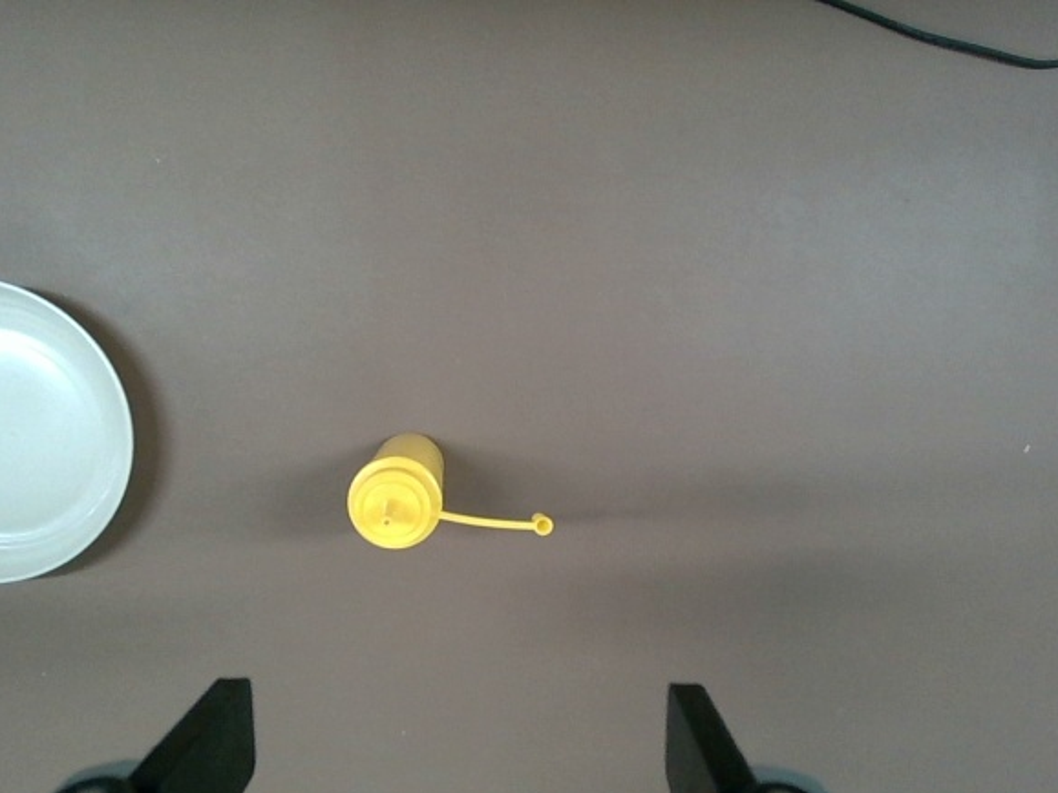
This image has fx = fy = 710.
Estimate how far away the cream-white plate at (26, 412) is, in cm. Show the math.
Actual size ≈ 18.7 cm
Opposite edges: (28, 293), (28, 578)
Size in the image = 578 - 293 = 285 px
Distance = focal length × actual size / size in the image = 710 × 18.7 / 285 = 46.6 cm
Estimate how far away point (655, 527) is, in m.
0.51
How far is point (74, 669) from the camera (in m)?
0.50
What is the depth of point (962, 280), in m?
0.50
